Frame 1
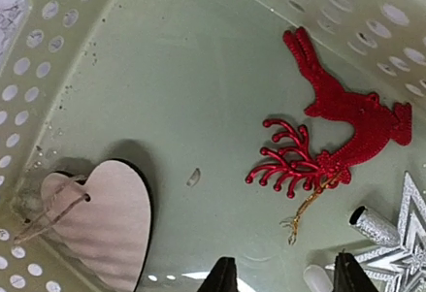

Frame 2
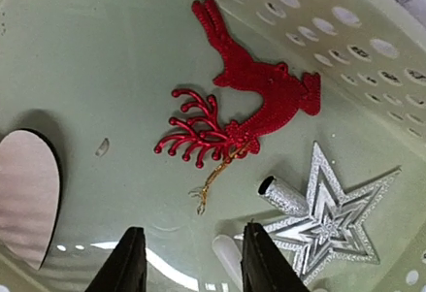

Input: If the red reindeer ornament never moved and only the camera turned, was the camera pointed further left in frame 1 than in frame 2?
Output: Yes
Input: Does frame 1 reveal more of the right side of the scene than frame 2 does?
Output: No
